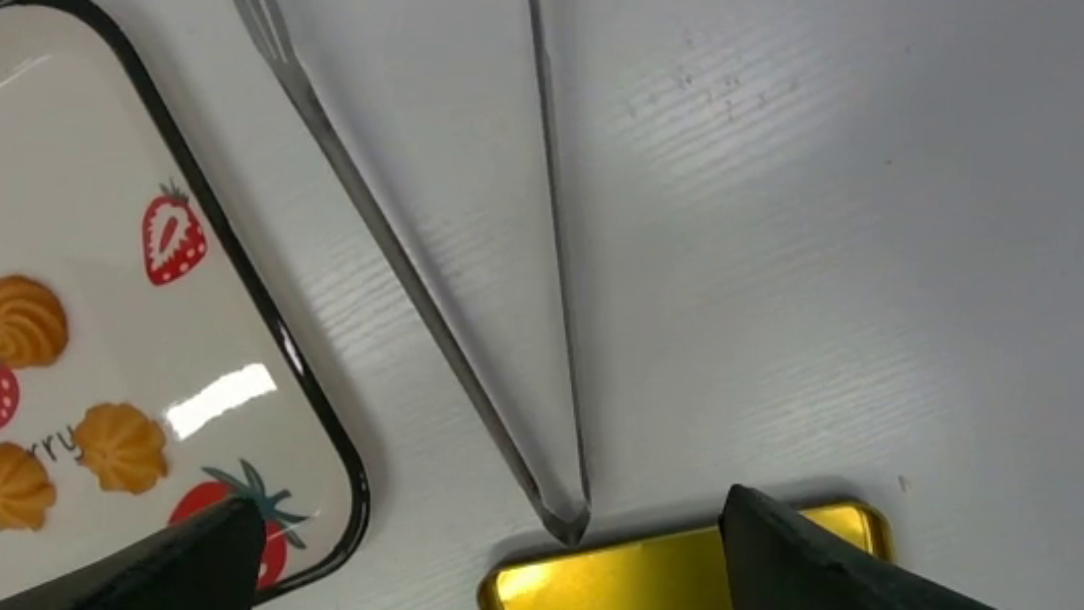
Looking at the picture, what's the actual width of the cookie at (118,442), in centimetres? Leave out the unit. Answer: 4.5
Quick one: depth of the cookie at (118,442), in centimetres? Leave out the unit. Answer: 36.4
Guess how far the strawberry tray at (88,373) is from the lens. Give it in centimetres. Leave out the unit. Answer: 35.7
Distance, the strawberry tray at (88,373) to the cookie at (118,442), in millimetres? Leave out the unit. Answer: 34
